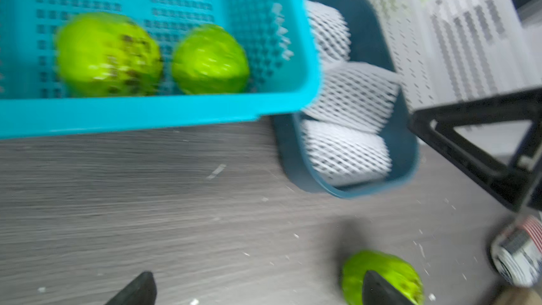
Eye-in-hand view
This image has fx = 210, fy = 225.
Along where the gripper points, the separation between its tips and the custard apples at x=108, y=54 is 9.9 cm.
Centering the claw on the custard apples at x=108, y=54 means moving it 10.0 cm left and 8.5 cm up.
